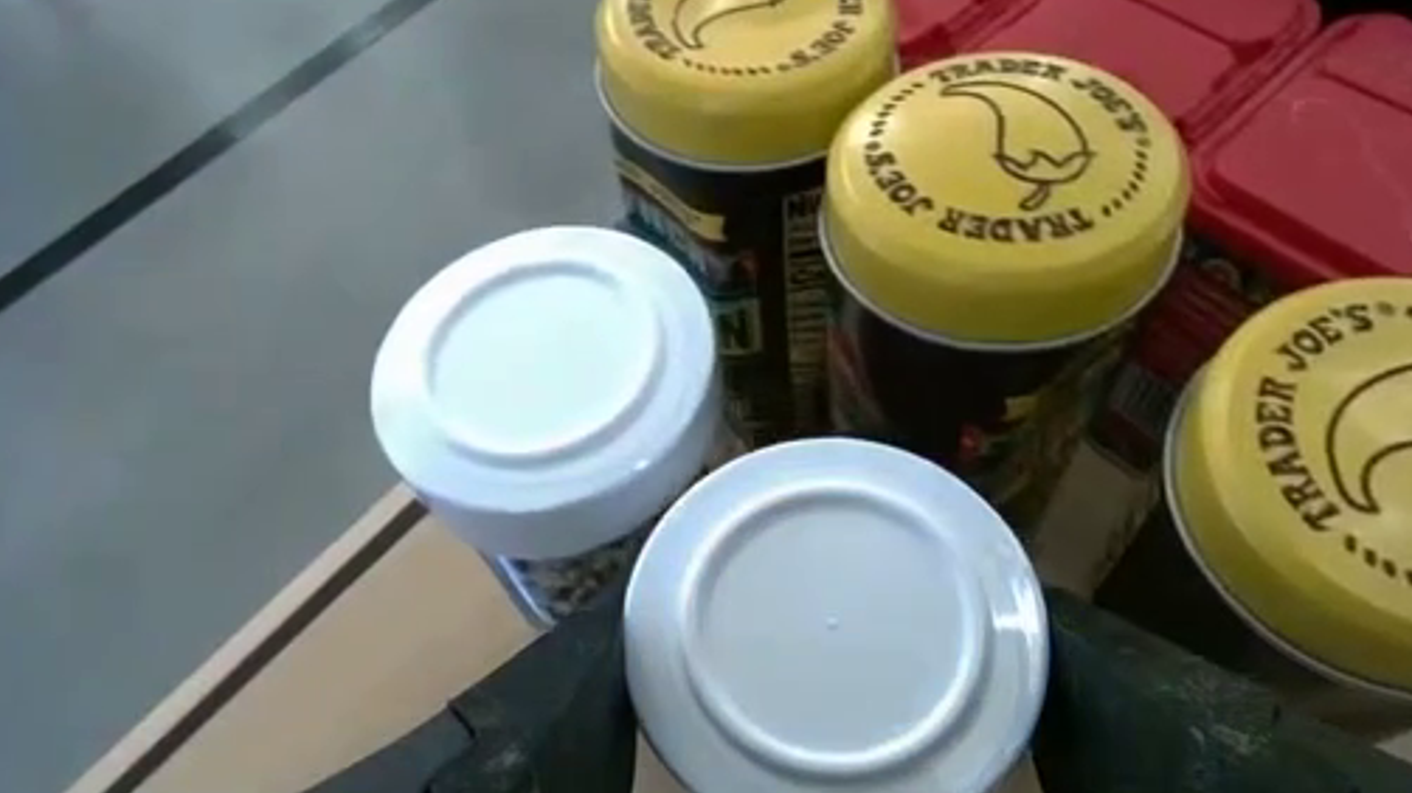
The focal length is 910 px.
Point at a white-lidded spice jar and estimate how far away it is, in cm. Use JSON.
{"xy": [547, 411], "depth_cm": 11.6}
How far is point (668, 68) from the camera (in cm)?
14.1
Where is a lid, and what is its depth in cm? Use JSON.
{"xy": [833, 603], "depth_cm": 9.8}
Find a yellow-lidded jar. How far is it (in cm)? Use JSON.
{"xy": [1008, 158], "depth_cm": 12.3}
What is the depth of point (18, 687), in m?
1.168
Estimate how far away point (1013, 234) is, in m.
0.118
